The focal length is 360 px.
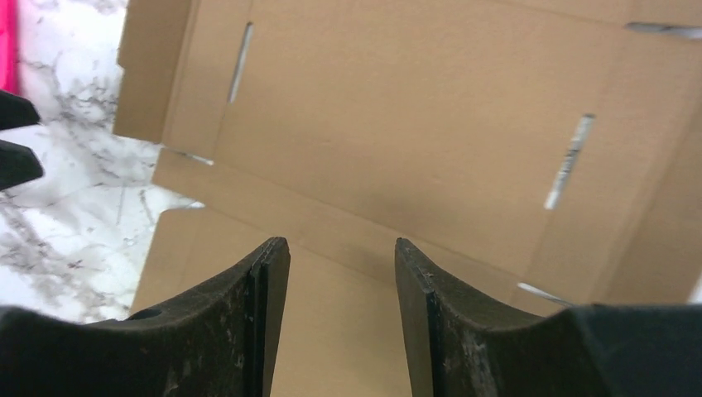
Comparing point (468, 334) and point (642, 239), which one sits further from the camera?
point (642, 239)

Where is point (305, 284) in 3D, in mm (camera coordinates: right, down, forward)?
(-30, 51, 221)

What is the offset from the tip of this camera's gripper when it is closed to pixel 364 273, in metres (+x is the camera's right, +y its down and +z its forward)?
(0.012, 0.024, 0.061)

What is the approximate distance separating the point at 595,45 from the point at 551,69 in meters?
0.022

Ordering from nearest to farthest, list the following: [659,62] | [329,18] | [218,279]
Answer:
[218,279] < [659,62] < [329,18]

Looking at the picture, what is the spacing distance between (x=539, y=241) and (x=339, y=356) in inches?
5.17

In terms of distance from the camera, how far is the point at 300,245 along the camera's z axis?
22.1 cm

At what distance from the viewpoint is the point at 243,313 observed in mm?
89

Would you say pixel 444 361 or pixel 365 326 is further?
pixel 365 326

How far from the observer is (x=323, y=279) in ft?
0.715

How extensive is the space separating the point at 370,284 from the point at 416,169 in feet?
0.235

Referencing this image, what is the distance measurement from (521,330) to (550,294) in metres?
0.169

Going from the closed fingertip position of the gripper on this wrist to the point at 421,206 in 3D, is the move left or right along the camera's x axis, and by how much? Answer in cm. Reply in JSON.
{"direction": "right", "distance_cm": 4.3}

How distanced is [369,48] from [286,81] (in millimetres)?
54

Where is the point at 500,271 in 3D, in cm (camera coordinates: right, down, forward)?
(7.8, 3.8, 19.0)

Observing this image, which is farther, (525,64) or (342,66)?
(342,66)

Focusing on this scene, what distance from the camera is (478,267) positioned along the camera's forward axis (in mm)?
193

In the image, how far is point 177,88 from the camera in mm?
241

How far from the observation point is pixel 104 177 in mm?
262

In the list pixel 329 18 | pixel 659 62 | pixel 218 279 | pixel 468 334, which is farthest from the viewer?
pixel 329 18

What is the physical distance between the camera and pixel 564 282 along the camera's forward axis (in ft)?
0.598

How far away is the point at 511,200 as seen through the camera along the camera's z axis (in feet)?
0.614

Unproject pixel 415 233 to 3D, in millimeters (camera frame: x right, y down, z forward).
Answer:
(35, 18, 201)

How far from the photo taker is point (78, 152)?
0.267 m

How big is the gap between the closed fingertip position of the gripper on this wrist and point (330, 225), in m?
0.066

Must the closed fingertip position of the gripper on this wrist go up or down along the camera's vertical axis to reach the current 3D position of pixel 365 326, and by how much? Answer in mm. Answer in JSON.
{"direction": "down", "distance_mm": 55}

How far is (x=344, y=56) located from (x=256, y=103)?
0.063 metres
